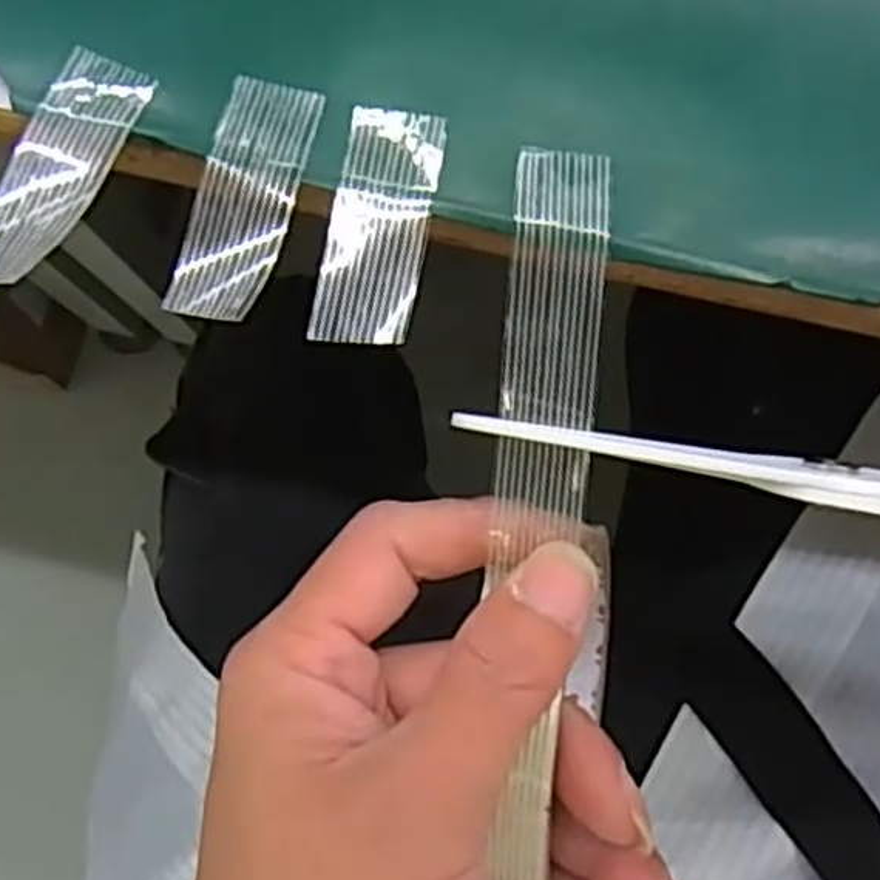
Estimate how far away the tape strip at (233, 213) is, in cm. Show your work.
Edge pixels: (280, 85), (209, 320)
Physical size ≈ 5.1 cm
Size in the image = √((280 − 209)² + (320 − 85)²) = 245 px
Focal length ≈ 1020 px
Distance from the camera = focal length × physical size ÷ size in the image = 1020 × 5.1 ÷ 245 = 21.2 cm
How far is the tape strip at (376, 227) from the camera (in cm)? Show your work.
Edge pixels: (402, 110), (355, 343)
Physical size ≈ 5.0 cm
Size in the image = √((402 − 355)² + (343 − 110)²) = 238 px
Distance from the camera = focal length × physical size ÷ size in the image = 1020 × 5.0 ÷ 238 = 21.4 cm
